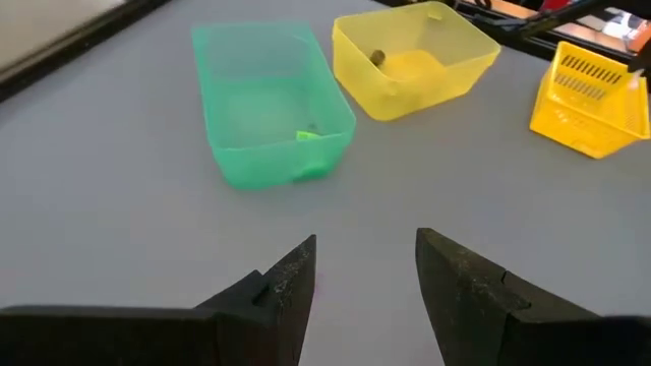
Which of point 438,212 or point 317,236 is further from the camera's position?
point 438,212

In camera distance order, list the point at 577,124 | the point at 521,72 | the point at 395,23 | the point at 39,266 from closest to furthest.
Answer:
the point at 39,266
the point at 577,124
the point at 395,23
the point at 521,72

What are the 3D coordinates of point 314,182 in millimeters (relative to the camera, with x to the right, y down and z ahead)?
(-14, -4, 332)

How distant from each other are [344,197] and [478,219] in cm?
13.9

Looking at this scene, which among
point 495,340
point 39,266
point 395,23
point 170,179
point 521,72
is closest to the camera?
point 495,340

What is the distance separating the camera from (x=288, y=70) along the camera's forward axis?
1.348 ft

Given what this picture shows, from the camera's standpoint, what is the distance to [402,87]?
344 millimetres

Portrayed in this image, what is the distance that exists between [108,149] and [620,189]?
56.9cm

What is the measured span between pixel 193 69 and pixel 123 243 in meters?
0.232

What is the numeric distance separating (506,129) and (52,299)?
0.493 metres

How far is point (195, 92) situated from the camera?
1.244 ft

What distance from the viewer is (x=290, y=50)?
15.42 inches

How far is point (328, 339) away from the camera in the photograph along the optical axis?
0.821 feet

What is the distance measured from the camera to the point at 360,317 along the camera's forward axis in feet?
0.864

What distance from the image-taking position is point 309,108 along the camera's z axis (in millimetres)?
388

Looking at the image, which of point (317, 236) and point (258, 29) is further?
point (258, 29)

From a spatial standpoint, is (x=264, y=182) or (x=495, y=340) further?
(x=264, y=182)

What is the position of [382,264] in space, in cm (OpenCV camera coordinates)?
(4.8, 7.0, 29.2)

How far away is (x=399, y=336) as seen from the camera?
0.852 feet

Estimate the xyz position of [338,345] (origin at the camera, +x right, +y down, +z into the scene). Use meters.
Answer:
(0.007, 0.121, 0.249)

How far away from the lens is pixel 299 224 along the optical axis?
0.303m

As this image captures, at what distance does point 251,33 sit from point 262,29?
0.043 ft

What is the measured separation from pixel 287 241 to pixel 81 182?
0.636 feet
